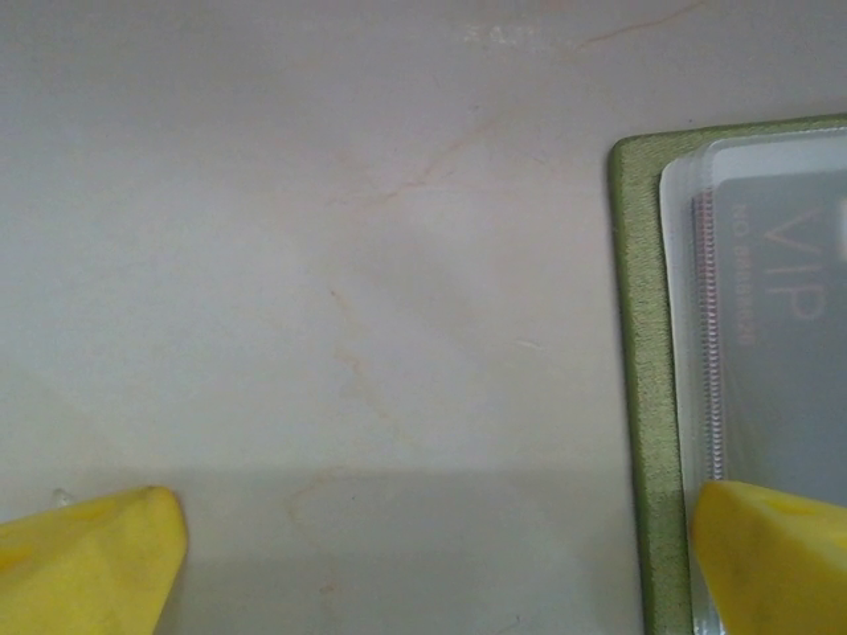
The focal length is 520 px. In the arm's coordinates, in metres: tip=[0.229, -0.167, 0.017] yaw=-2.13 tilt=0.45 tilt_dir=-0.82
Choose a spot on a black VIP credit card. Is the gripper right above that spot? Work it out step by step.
Black VIP credit card: at (781, 224)
Spot straight below the gripper: (430, 501)
Offset right in the picture ≈ 0.067 m
Offset up in the picture ≈ 0.051 m
Picture right, in the arm's axes = (cos(yaw), sin(yaw)) = (cos(-2.13), sin(-2.13)) = (-0.531, -0.848)
Picture up, in the arm's axes = (-sin(yaw), cos(yaw)) = (0.848, -0.531)
Move = offset right * picture right + offset up * picture up = 0.067 * (-0.531, -0.848) + 0.051 * (0.848, -0.531) = (0.008, -0.084) m
Goal = tip + move = (0.229, -0.167) + (0.008, -0.084) = (0.237, -0.251) m
Length of the move = sqrt(0.008^2 + (-0.084)^2) = 0.084 m
Lined up (within 0.02 m)? 0.084 >= 0.02, so no
